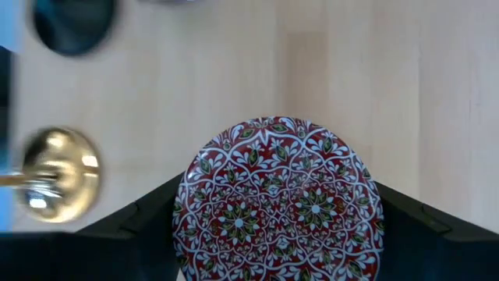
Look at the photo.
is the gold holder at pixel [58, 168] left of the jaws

yes

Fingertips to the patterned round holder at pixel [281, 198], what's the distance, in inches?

~1.4 inches

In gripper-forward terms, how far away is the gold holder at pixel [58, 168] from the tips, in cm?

~5.3 centimetres

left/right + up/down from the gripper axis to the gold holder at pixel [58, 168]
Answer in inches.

left: 5.4 inches, down: 0.8 inches

